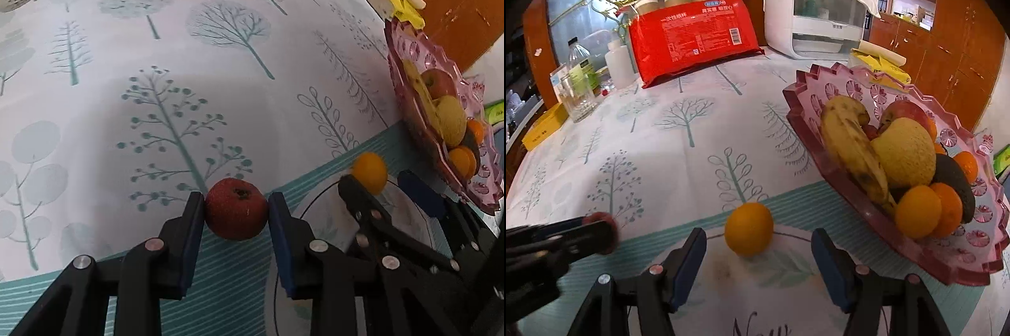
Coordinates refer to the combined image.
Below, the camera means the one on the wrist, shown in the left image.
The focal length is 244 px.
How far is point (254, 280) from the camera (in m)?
0.133
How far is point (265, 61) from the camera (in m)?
0.222
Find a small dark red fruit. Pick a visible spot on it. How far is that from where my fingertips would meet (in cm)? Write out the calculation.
Where the fingertips would meet: pixel (232, 201), depth ≈ 13.1 cm
Small dark red fruit: pixel (236, 210), depth ≈ 11.0 cm
Ahead = object depth - fingertip depth = 11.0 - 13.1 = -2.1 cm
Right of the fingertips ≈ 0.2 cm
Down from the fingertips ≈ -0.1 cm
Total distance = √(ahead² + right² + down²) = √((-2.1)² + 0.2² + (-0.1)²) = 2.1 cm
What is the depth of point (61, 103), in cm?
15.2
